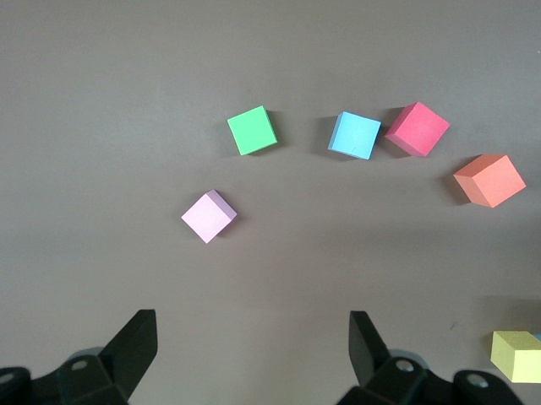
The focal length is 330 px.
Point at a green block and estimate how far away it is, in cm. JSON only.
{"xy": [250, 126], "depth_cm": 51.2}
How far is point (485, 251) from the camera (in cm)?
58.6
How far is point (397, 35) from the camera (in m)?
0.534
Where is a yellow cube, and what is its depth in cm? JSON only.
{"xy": [516, 354], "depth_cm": 55.2}
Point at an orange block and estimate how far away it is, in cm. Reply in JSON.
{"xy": [489, 180], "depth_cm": 50.5}
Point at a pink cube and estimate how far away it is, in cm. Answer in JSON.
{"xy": [418, 128], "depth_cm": 50.0}
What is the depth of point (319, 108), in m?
0.560
